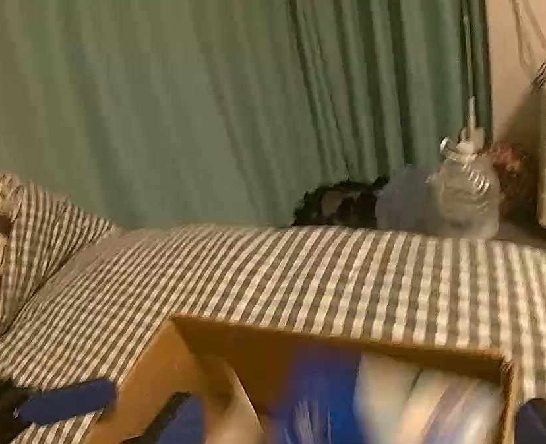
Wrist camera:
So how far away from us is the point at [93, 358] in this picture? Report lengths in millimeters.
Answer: 418 mm
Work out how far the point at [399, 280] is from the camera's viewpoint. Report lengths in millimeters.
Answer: 376 mm
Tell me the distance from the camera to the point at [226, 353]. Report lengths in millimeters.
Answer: 253 mm
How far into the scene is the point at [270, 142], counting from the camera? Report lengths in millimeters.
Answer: 1753 mm
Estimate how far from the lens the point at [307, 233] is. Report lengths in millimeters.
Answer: 507 mm
